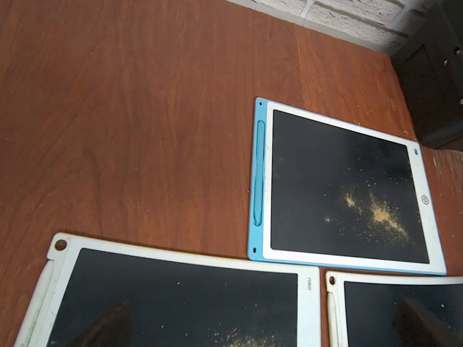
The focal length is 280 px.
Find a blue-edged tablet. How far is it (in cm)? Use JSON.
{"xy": [341, 203], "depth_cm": 34.7}
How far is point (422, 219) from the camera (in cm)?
38.9
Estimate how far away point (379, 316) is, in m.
0.309
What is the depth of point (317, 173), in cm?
34.8
